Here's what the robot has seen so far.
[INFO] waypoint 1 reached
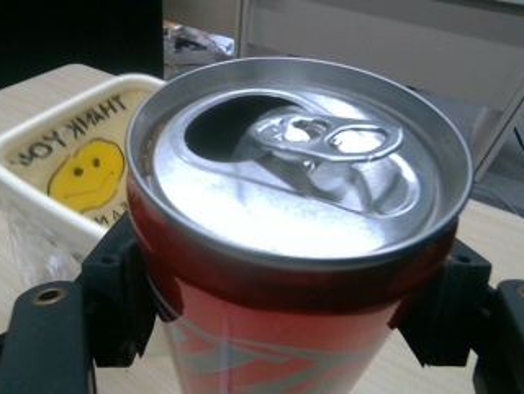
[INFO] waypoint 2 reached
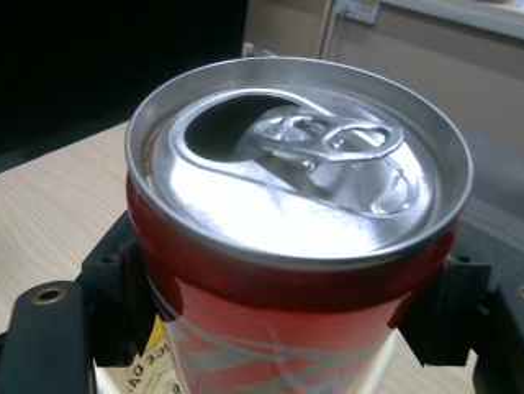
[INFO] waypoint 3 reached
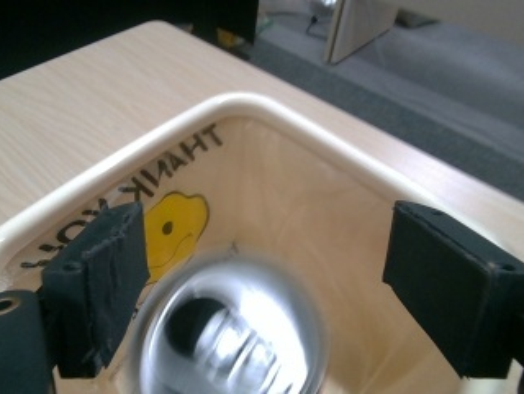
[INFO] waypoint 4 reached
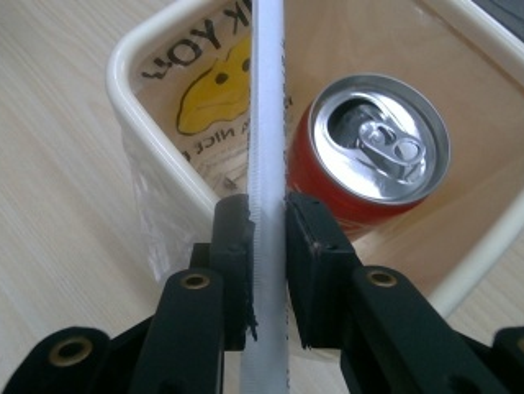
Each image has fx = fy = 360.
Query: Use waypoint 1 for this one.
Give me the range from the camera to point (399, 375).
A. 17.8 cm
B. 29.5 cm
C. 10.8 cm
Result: B.
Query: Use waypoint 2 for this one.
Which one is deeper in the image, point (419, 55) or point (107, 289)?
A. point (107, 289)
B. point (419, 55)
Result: B.
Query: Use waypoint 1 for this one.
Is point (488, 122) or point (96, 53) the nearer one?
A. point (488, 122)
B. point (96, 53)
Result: B.
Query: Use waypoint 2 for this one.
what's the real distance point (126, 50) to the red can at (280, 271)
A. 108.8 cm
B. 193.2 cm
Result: A.
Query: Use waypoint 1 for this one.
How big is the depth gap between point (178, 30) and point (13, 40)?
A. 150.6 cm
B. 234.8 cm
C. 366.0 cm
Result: A.
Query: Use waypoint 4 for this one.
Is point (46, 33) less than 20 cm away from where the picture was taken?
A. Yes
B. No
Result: B.
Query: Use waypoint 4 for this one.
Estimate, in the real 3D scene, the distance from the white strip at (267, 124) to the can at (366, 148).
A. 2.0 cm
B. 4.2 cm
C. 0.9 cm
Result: B.
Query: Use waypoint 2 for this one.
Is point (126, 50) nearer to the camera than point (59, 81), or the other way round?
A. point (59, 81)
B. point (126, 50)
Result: A.
